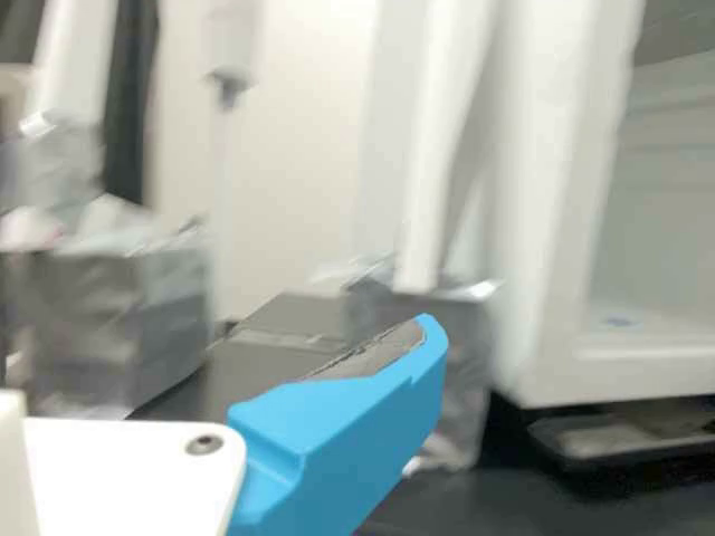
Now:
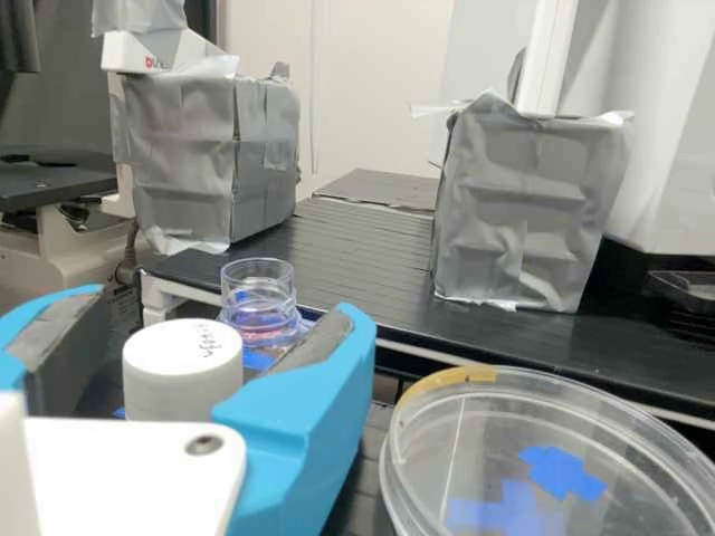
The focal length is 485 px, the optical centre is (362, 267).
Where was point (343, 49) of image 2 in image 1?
[271, 176]
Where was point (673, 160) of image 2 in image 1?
[537, 323]
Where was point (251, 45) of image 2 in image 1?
[182, 171]
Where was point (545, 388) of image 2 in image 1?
out of view
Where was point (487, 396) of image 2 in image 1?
out of view
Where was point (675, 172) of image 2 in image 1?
[541, 333]
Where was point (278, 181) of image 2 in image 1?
[184, 338]
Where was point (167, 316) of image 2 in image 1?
hidden
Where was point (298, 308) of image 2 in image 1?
hidden
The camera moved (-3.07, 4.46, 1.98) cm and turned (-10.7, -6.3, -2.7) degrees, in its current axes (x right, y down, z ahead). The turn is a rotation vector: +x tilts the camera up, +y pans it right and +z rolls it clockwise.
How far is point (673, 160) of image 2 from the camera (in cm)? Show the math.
In image 1: (537, 323)
Lens distortion: small
With the camera's turn undone = (537, 323) rotated by (10.7, 6.3, 2.7) degrees = (598, 242)
Disparity in y = 242 - 160 = 82 px
Pixels from centre = 242 - 267 = -25 px
Depth = (focal length × move down - pixels from centre × move ahead) / disparity = (485 × 4.46 - (-25) × 1.98) / 82 = (2163.1 - (-49.5)) / 82 = 2212.6 / 82 = 27.0 cm
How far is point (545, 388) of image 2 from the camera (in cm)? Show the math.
In image 1: out of view, so can't triangulate
Depth by eye ≈ 17.9 cm
